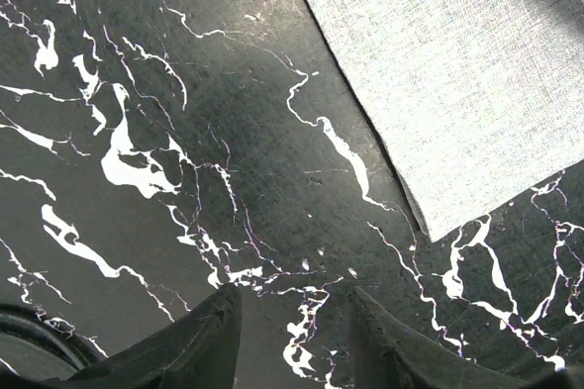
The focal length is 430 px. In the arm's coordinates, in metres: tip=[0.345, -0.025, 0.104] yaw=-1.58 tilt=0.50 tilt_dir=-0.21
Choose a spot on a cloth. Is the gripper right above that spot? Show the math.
Cloth: pixel (502, 86)
Where the gripper would land: (275, 212)
Gap right in the picture ≈ 0.116 m
Gap up in the picture ≈ 0.065 m
Picture right, in the arm's axes = (cos(yaw), sin(yaw)) = (cos(-1.58), sin(-1.58)) = (-0.009, -1.000)
Picture up, in the arm's axes = (-sin(yaw), cos(yaw)) = (1.000, -0.009)
Move = gap right × picture right + gap up × picture up = 0.116 × (-0.009, -1.000) + 0.065 × (1.000, -0.009) = (0.064, -0.117) m
Target = tip + move = (0.345, -0.025) + (0.064, -0.117) = (0.409, -0.142) m
Distance to move = √(0.064² + (-0.117)²) = 0.133 m
Lined up (within 0.02 m)? 0.133 ≥ 0.02, so no
